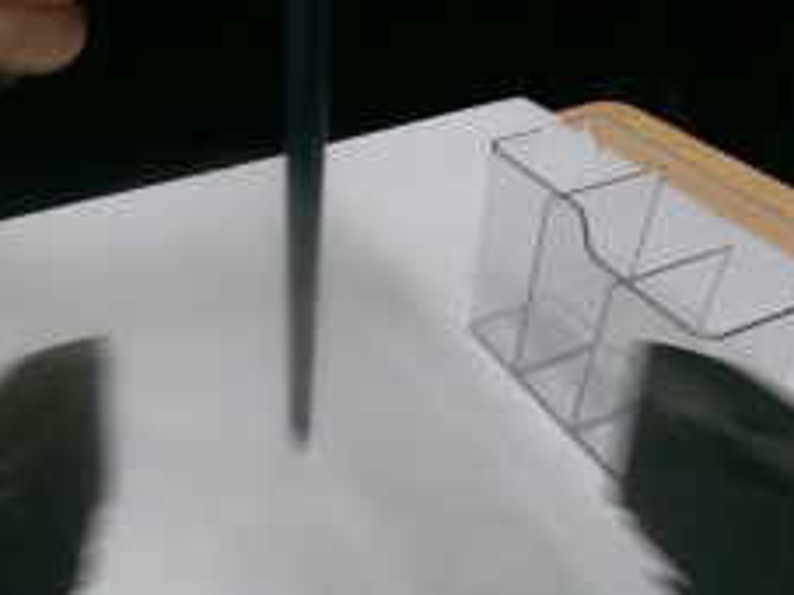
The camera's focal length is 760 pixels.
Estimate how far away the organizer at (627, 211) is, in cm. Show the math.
Physical size ~ 11.7 cm
Edges: (555, 416), (692, 164)
Apparent size = sqrt((692 - 555)**2 + (416 - 164)**2) = 287 px
Depth = focal length * physical size / apparent size = 760 * 11.7 / 287 = 31.0 cm
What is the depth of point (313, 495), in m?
0.315
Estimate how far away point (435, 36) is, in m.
1.372
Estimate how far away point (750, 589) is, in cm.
6.9
